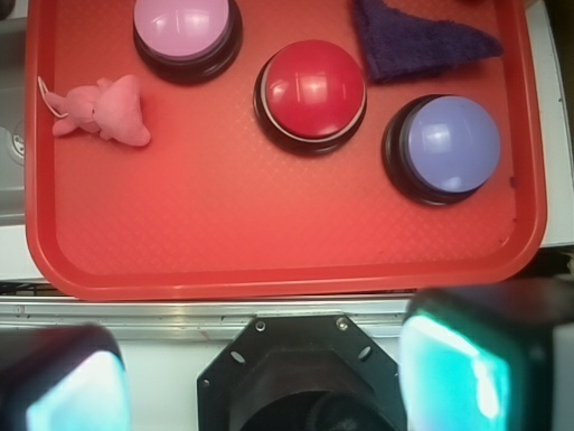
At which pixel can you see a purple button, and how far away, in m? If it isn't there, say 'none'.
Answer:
(449, 144), 0.27 metres
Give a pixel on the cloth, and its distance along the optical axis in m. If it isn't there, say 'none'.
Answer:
(415, 40), 0.29 metres
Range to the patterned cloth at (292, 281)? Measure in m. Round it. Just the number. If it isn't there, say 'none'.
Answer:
none
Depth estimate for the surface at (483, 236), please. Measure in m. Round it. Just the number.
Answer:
0.30
